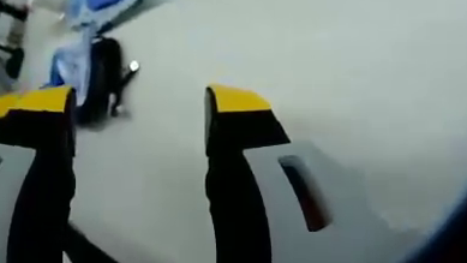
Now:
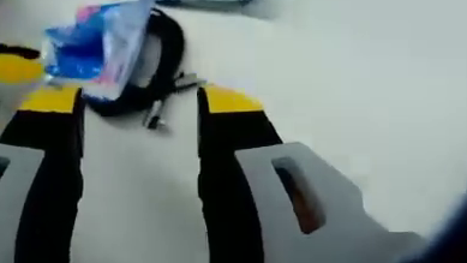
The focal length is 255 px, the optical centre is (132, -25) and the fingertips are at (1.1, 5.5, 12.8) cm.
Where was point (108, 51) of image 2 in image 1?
[68, 75]
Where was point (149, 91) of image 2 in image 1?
[103, 90]
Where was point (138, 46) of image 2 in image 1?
[85, 63]
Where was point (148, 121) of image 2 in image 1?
[110, 111]
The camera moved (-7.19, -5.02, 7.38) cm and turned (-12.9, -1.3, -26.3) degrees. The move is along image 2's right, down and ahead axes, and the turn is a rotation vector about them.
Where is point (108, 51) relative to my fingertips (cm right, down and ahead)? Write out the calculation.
In image 1: (68, 75)
Lens distortion: large, but it has little effect on this depth
With the camera's turn undone = (68, 75) rotated by (12.9, 1.3, 26.3) degrees = (54, -20)
Parallax in y = -20 - 51 = -71 px
Pixels from centre = -20 - (-25) = 5 px
Depth = (focal length * move down - pixels from centre * move ahead) / parallax = (255 * (-5.02) - 5 * 7.38) / (-71) = (-1280.1 - 36.9) / (-71) = -1317 / (-71) = 18.5 cm
Right of the camera: about -1.8 cm
Down from the camera: about 5.7 cm
Offset = (right, down, depth) - fingertips = (-1.8, 5.7, 18.5) - (1.1, 5.5, 12.8) = (-2.9, 0.2, 5.7) cm
Is that point where the fingertips would close? no
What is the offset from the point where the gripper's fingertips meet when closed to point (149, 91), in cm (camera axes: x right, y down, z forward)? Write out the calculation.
In image 1: (103, 90)
Lens distortion: large, but it has little effect on this depth
With the camera's turn undone = (103, 90) rotated by (12.9, 1.3, 26.3) degrees = (78, 7)
Parallax in y = 7 - 91 = -84 px
Pixels from centre = 7 - (-25) = 32 px
Depth = (focal length * move down - pixels from centre * move ahead) / parallax = (255 * (-5.02) - 32 * 7.38) / (-84) = (-1280.1 - 236.16) / (-84) = -1516.26 / (-84) = 18.1 cm
Right of the camera: about 1.3 cm
Down from the camera: about 8.9 cm
Offset = (right, down, depth) - fingertips = (1.3, 8.9, 18.1) - (1.1, 5.5, 12.8) = (0.2, 3.4, 5.3) cm
Is that point where the fingertips would close? no
